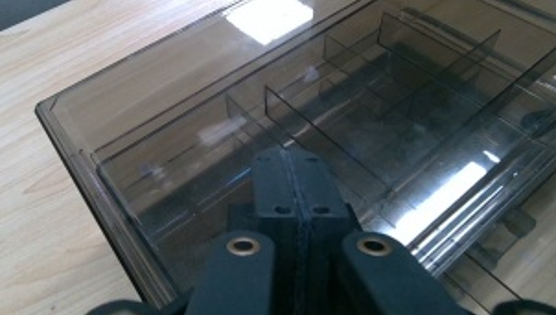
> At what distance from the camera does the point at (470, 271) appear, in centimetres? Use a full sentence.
The depth of the point at (470, 271) is 20.9 cm.
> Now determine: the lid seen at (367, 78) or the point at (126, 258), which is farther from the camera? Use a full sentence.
Measured from the camera, the farther of the lid seen at (367, 78) and the point at (126, 258) is the lid seen at (367, 78).
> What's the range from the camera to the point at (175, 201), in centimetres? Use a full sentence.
From the lens, the point at (175, 201) is about 22.4 cm away.
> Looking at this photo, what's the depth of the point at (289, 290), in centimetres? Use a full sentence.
Measured from the camera, the point at (289, 290) is 8.3 cm away.
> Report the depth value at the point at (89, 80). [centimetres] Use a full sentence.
The range from the camera to the point at (89, 80) is 15.1 cm.
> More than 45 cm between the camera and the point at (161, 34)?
nope
